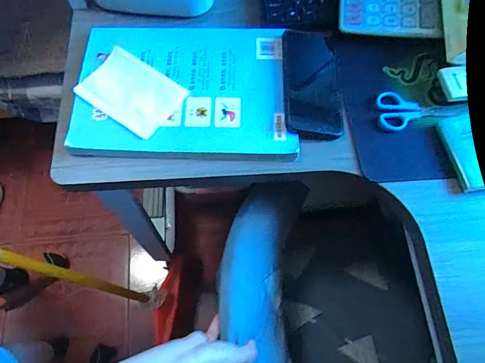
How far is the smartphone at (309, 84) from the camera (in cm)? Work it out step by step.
Opposite edges: (307, 32), (315, 139)
Physical span across the line of sight ~ 14.6 cm
Span in pixels = sqrt((315 - 307)**2 + (139 - 32)**2) = 107 px
Focal length ~ 340 px
Depth = focal length * physical span / span in pixels = 340 * 14.6 / 107 = 46.4 cm
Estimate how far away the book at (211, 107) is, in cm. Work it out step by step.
Opposite edges: (64, 138), (299, 138)
Physical span across the line of sight ~ 32.4 cm
Span in pixels = 299 - 64 = 235 px
Depth = focal length * physical span / span in pixels = 340 * 32.4 / 235 = 46.9 cm
